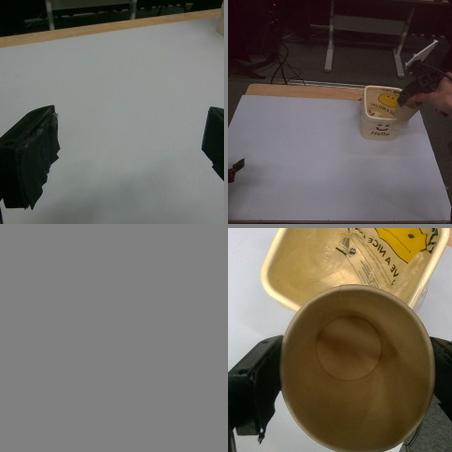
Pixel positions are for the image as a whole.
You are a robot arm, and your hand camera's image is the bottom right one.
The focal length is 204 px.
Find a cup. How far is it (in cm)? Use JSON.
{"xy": [356, 368], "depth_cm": 16.5}
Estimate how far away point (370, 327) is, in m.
0.162
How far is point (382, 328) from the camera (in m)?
0.133
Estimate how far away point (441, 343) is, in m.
0.087
